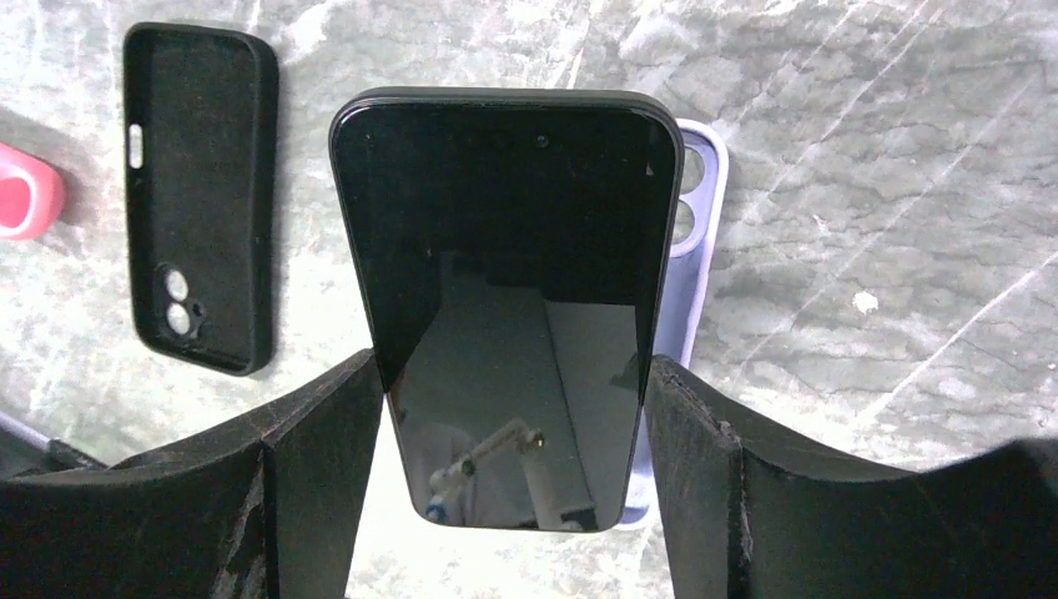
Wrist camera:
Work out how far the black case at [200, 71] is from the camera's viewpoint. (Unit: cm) 23.3 cm.
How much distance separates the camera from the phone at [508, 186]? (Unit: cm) 11.4 cm.
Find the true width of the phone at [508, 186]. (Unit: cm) 7.0 cm.
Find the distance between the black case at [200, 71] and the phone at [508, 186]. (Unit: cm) 20.0 cm.
